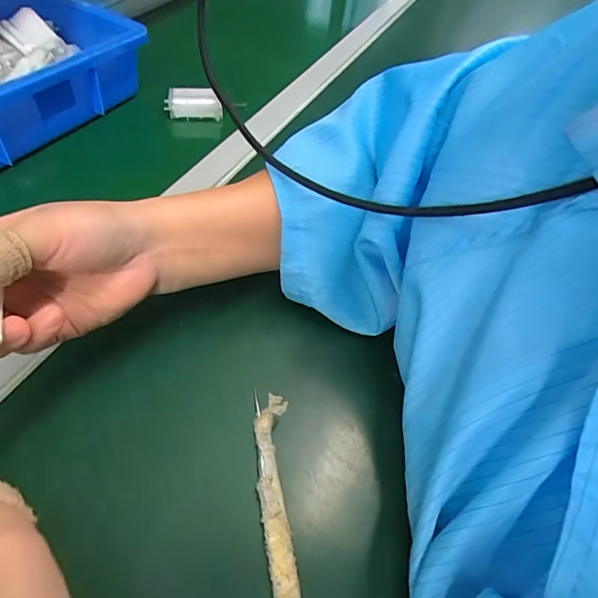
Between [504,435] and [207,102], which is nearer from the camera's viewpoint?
[504,435]

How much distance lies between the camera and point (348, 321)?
1.041 feet

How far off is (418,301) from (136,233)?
0.160 metres

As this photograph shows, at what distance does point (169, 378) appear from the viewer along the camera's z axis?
28.7 centimetres

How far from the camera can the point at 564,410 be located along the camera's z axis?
0.155 meters

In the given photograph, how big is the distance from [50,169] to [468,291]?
1.394 ft

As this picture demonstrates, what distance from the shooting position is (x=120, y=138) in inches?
19.90

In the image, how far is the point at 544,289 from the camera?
19.8 centimetres

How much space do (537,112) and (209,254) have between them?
0.183 m

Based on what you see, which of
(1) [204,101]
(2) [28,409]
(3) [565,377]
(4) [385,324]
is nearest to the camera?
(3) [565,377]

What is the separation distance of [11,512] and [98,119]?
1.520 ft

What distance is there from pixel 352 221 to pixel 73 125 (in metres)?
0.341

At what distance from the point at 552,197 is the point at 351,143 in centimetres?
15.7

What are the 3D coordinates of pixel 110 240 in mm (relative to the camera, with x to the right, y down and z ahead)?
(-98, -30, 219)

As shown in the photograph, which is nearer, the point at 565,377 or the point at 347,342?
the point at 565,377

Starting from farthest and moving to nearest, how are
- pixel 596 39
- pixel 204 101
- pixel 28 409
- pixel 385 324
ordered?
pixel 204 101
pixel 385 324
pixel 28 409
pixel 596 39

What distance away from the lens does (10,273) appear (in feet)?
0.596

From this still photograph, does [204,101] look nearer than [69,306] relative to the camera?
No

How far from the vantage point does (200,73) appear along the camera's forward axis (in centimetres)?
73.5

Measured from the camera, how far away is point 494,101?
23.4cm

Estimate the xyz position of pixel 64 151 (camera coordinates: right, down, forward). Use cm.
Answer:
(-25.2, -15.7, 45.8)

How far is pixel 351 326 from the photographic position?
0.318 m

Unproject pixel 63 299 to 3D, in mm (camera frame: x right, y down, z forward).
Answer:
(-129, 0, 228)
